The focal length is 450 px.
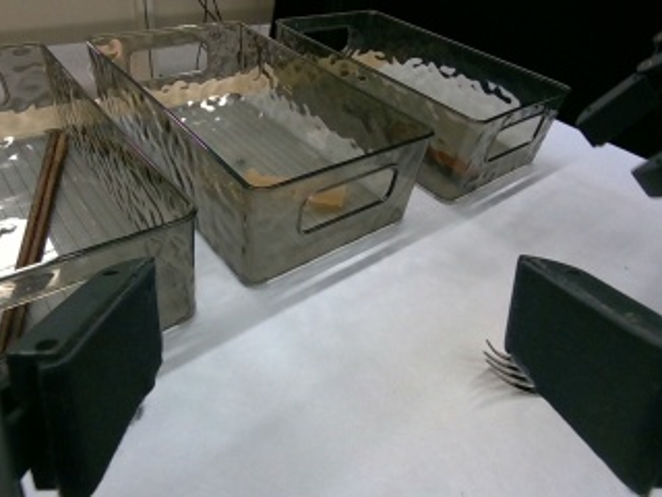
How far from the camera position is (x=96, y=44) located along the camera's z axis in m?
0.365

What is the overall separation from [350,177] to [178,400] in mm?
159

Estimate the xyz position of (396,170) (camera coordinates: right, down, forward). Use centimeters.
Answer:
(4.4, -5.3, 30.9)

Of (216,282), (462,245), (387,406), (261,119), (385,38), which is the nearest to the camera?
(387,406)

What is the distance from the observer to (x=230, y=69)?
469mm

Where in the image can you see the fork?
[507, 367]

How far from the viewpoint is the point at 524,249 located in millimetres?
358

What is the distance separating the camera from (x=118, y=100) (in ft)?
1.136

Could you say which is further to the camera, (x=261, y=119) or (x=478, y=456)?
(x=261, y=119)

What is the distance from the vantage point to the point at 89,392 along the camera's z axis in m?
0.065

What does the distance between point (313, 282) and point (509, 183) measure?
242 millimetres

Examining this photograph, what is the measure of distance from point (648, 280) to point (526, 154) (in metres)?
0.155

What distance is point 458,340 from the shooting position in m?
0.277

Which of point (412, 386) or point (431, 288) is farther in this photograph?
point (431, 288)

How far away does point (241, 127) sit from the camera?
436 millimetres

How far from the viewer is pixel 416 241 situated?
0.346 m

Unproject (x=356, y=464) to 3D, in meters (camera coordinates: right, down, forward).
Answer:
(0.012, 0.101, 0.210)
